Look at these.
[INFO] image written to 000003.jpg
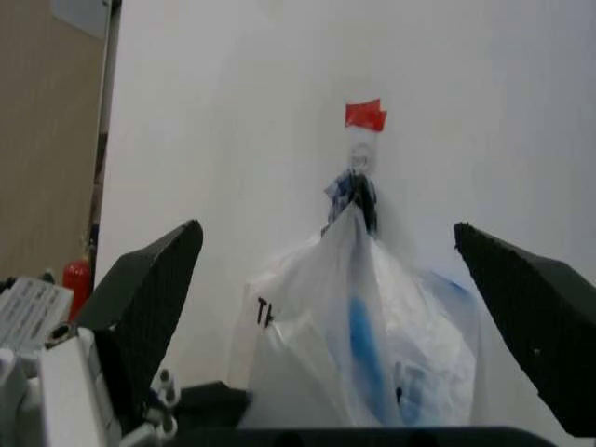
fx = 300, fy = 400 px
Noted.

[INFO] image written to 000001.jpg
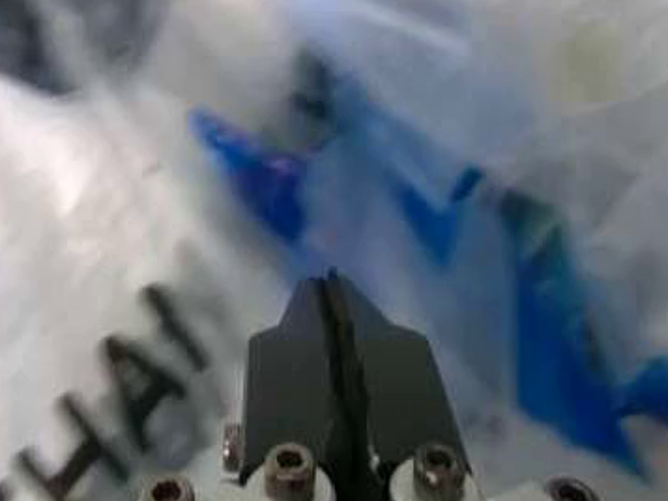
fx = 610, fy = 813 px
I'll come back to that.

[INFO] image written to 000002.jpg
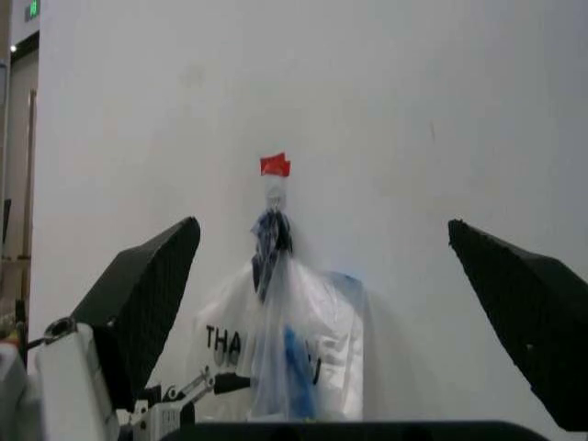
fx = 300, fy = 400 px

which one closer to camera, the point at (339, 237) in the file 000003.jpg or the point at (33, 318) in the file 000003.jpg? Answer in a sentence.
Between the point at (33, 318) in the file 000003.jpg and the point at (339, 237) in the file 000003.jpg, the nearer to the camera turns out to be the point at (33, 318) in the file 000003.jpg.
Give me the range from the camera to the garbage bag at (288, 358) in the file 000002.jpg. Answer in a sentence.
The estimated depth of the garbage bag at (288, 358) in the file 000002.jpg from the camera is 44.3 centimeters.
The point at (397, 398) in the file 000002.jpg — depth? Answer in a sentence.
The point at (397, 398) in the file 000002.jpg appears at a camera distance of 43.0 centimeters.
